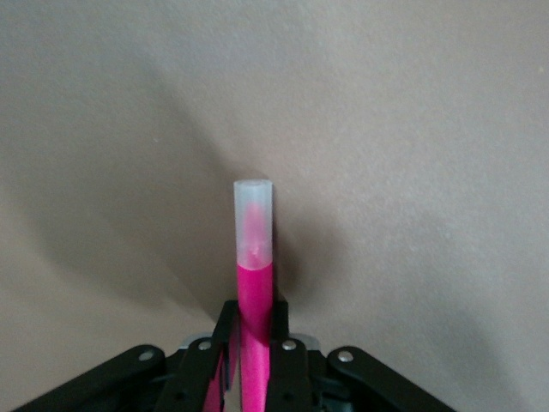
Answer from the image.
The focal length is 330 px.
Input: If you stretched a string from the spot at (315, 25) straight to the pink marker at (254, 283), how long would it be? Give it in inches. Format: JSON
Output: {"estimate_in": 4.1}
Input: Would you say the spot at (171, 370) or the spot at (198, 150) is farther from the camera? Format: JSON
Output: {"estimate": "spot at (198, 150)"}
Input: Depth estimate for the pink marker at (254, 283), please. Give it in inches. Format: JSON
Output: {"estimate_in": 5.5}
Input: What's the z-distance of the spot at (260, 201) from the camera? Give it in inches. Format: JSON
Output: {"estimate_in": 5.2}
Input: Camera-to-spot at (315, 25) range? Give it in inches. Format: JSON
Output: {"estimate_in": 4.8}
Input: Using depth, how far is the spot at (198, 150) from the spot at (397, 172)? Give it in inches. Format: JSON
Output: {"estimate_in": 3.2}
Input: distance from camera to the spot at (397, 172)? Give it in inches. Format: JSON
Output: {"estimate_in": 5.3}
